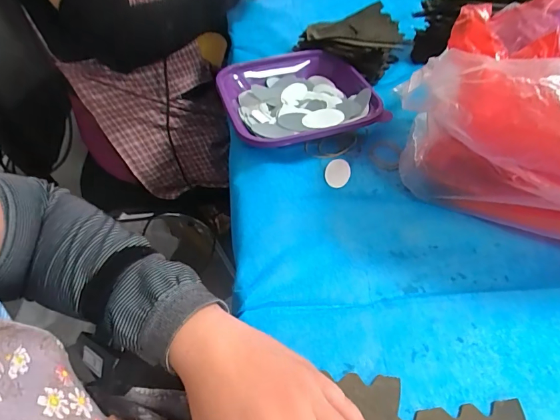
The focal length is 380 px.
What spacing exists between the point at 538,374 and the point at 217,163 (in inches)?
26.39

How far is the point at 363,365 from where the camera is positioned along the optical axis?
0.978ft

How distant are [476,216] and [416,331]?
0.145 m

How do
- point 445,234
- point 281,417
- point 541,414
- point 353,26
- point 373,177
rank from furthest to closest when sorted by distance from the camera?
point 353,26 → point 373,177 → point 445,234 → point 541,414 → point 281,417

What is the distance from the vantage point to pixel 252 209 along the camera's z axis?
40.1cm

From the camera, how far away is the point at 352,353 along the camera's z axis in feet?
0.993

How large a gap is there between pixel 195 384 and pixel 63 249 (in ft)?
0.540

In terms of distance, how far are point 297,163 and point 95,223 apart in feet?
0.760

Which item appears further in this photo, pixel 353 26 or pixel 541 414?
pixel 353 26

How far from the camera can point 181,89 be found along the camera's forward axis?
770 millimetres

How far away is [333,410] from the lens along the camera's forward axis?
0.806 feet

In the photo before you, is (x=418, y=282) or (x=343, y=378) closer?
(x=343, y=378)

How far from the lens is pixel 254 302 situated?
0.333m

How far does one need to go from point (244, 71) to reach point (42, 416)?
1.532ft

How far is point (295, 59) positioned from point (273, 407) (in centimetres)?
47.7

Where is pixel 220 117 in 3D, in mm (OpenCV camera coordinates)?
(-130, -201, 829)

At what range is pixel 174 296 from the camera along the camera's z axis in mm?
285

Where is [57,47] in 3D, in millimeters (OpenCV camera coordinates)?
(-384, -280, 655)

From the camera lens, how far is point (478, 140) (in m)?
0.321

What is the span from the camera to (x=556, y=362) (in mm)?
297

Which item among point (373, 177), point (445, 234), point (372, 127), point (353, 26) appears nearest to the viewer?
point (445, 234)

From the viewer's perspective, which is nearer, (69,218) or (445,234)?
(69,218)

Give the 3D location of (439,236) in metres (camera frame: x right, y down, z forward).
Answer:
(0.159, 0.027, 0.377)
